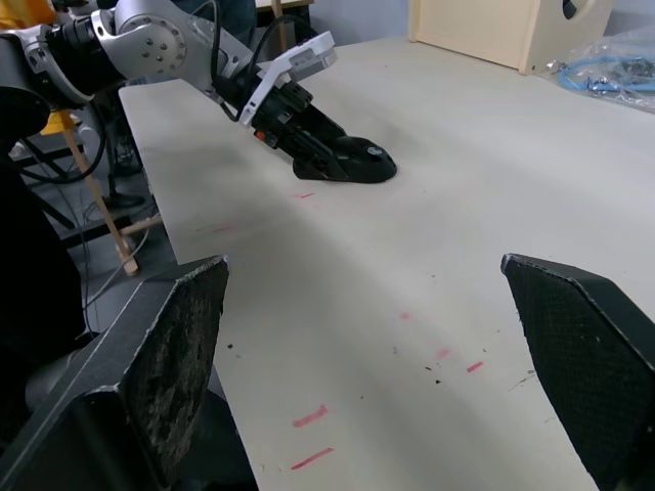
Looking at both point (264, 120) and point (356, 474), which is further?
point (264, 120)

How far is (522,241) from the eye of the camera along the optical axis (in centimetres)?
31.9

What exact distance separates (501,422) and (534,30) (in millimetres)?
641

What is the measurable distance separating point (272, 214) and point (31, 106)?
0.23 m

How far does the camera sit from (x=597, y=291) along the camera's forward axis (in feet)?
0.23

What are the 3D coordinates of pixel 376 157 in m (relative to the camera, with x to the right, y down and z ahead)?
(0.050, -0.084, 0.404)

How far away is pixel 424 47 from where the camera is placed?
0.85 m

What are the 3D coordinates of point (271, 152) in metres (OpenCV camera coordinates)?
(-0.064, -0.103, 0.474)

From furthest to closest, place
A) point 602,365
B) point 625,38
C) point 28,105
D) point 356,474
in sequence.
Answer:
point 625,38
point 28,105
point 356,474
point 602,365

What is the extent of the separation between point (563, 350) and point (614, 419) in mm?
15

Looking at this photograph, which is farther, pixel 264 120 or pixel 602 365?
pixel 264 120

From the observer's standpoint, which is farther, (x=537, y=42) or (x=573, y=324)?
(x=537, y=42)

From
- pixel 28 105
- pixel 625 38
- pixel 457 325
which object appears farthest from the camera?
pixel 625 38

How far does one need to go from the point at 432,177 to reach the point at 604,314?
35.9cm

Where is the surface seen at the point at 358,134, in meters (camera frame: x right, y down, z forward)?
(0.040, -0.133, 0.504)

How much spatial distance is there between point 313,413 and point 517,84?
619mm

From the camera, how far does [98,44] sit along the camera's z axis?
0.35m

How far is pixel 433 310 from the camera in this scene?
0.27m

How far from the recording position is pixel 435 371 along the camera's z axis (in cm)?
23.3

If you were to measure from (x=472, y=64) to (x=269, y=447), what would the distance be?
2.406ft

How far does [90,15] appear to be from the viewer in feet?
1.15

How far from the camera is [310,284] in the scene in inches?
11.62

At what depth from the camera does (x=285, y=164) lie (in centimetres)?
45.1
